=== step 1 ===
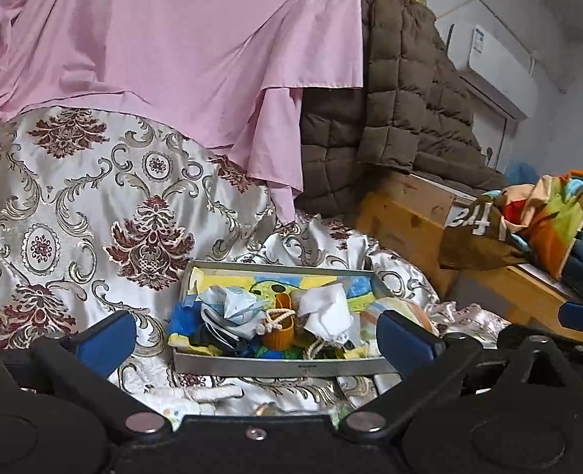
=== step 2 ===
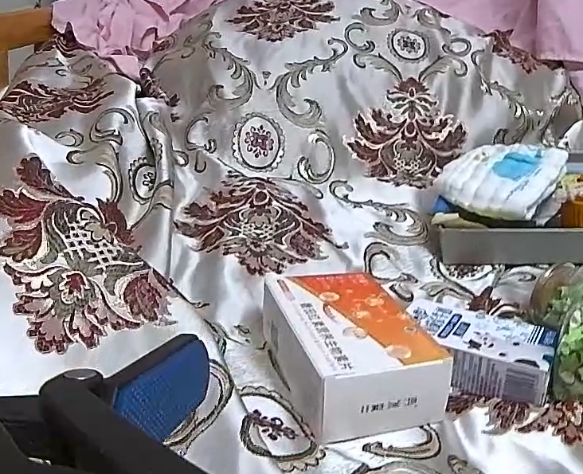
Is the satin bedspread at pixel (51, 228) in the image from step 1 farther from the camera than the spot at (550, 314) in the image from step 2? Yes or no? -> Yes.
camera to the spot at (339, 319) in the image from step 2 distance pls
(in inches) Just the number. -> 13.7
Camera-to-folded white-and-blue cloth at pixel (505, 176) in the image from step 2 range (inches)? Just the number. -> 21.2
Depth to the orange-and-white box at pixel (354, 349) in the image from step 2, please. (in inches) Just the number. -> 12.4
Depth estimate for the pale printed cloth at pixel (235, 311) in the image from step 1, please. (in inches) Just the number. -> 19.1
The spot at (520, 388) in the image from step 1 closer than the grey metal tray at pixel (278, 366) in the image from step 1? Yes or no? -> Yes.
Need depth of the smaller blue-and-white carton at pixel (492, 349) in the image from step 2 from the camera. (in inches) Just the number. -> 14.2
